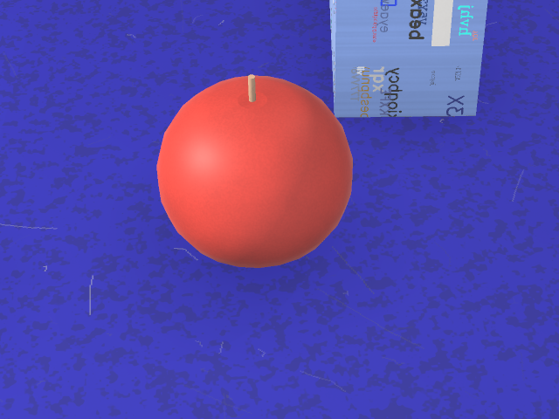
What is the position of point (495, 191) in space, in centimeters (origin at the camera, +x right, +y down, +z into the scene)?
(8.7, -0.7, 52.5)

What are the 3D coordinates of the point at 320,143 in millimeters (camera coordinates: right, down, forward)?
(15, -23, 460)

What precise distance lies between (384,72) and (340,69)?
0.019m

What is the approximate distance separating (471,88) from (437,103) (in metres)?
0.016

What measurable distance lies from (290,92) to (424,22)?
8.9 cm

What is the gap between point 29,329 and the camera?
0.473 metres

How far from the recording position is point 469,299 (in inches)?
18.92

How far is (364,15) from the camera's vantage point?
20.75 inches

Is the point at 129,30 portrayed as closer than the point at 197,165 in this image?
No

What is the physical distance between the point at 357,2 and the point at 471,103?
72 millimetres

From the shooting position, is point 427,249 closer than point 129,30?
Yes

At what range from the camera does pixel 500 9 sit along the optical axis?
0.624 meters

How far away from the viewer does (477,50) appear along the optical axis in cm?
53.8

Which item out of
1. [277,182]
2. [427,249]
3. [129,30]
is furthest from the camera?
[129,30]

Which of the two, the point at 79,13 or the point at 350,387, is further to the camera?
the point at 79,13

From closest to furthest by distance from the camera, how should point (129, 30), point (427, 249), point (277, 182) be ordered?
point (277, 182)
point (427, 249)
point (129, 30)

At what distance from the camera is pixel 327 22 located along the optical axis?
61.8 centimetres

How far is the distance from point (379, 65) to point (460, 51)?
0.034 m

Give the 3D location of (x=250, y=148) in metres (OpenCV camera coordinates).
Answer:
(-0.010, -0.021, 0.451)

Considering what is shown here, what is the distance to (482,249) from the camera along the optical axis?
50.1 centimetres

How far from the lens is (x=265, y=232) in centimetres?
45.7

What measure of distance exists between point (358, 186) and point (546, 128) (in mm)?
89

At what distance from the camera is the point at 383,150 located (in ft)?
1.791
